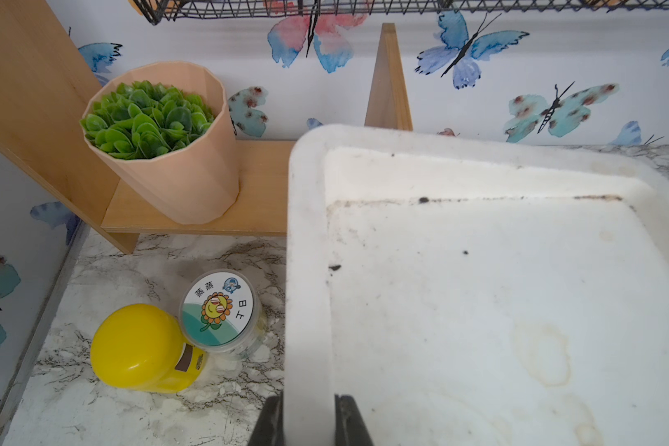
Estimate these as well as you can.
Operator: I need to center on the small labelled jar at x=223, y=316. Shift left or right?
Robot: Left
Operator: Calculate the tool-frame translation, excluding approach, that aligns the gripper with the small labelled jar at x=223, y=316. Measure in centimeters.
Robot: 8.3 centimetres left, 9.8 centimetres down
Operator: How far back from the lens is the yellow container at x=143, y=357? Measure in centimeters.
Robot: 24.6 centimetres
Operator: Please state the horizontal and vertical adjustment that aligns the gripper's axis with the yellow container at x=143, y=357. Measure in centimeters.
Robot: 14.3 centimetres left, 10.3 centimetres down
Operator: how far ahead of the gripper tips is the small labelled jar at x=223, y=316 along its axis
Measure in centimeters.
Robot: 16.4 centimetres
